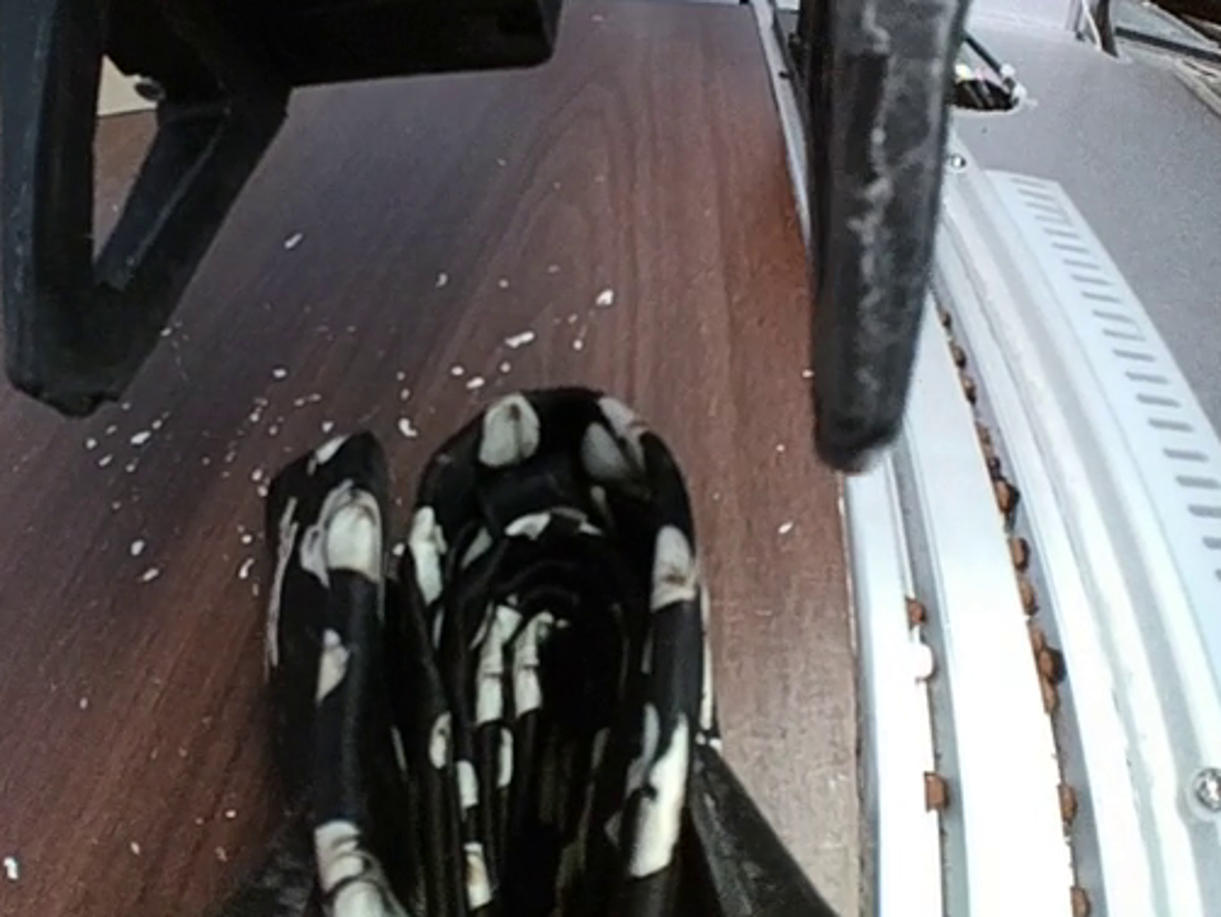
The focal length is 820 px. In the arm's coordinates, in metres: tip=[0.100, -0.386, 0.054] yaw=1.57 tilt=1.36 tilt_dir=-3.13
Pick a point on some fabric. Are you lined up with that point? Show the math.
Fabric: at (490, 682)
Where the gripper would land if it went straight down: (535, 881)
Error right in the picture ≈ -0.005 m
Error up in the picture ≈ 0.015 m
Picture right, in the arm's axes = (cos(yaw), sin(yaw)) = (cos(1.57), sin(1.57)) = (0.001, 1.000)
Picture up, in the arm's axes = (-sin(yaw), cos(yaw)) = (-1.000, 0.001)
Move = error right × picture right + error up × picture up = -0.005 × (0.001, 1.000) + 0.015 × (-1.000, 0.001) = (-0.015, -0.005) m
Target = tip + move = (0.100, -0.386) + (-0.015, -0.005) = (0.085, -0.391) m
Length of the move = √((-0.015)² + (-0.005)²) = 0.016 m
Lined up (within 0.02 m)? 0.016 < 0.02, so yes
